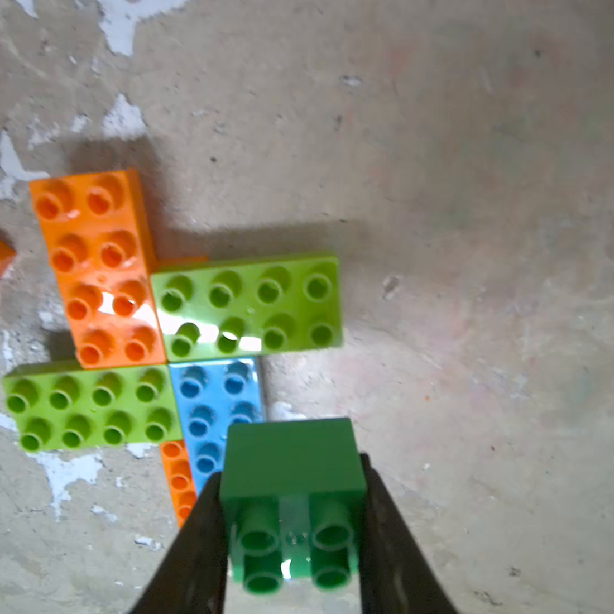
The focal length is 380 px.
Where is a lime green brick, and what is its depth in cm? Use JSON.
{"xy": [76, 408], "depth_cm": 14.5}
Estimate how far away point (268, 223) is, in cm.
14.1
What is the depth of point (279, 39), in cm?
12.2
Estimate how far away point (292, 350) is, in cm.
13.3
